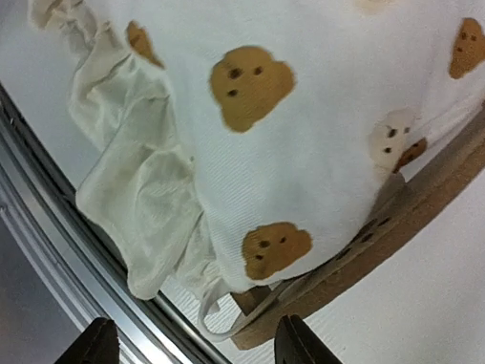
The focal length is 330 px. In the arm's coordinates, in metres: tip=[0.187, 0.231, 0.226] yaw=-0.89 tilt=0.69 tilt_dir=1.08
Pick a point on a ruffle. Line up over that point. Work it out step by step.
Ruffle: pixel (129, 166)
Going straight down, the gripper lands at: (243, 284)
Gap right in the picture ≈ -0.077 m
Gap up in the picture ≈ 0.072 m
Picture right, in the arm's axes = (cos(yaw), sin(yaw)) = (cos(-0.89), sin(-0.89)) = (0.629, -0.777)
Picture up, in the arm's axes = (-sin(yaw), cos(yaw)) = (0.777, 0.629)
Move = gap right × picture right + gap up × picture up = -0.077 × (0.629, -0.777) + 0.072 × (0.777, 0.629) = (0.008, 0.105) m
Target = tip + move = (0.187, 0.231) + (0.008, 0.105) = (0.195, 0.336) m
Length of the move = √(0.008² + 0.105²) = 0.105 m
Already lined up (within 0.02 m)? 0.105 ≥ 0.02, so no
